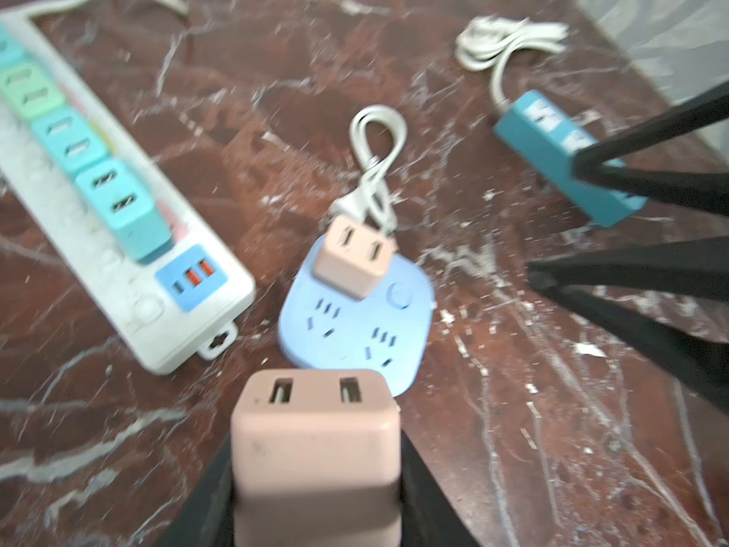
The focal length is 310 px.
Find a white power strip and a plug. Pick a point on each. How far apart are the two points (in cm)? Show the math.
White power strip: pixel (164, 335), depth ≈ 18.3 cm
Plug: pixel (313, 422), depth ≈ 6.8 cm
Gap across the image ≈ 9.2 cm
Depth gap = 18.3 − 6.8 = 11.5 cm
Total distance = √(gap across the image² + depth gap²) = √(9.2² + 11.5²) = 14.7 cm
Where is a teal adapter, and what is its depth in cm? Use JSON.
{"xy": [535, 128], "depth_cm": 32.6}
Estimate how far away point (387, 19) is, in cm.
40.5
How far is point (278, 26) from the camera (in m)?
0.359
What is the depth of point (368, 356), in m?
0.200
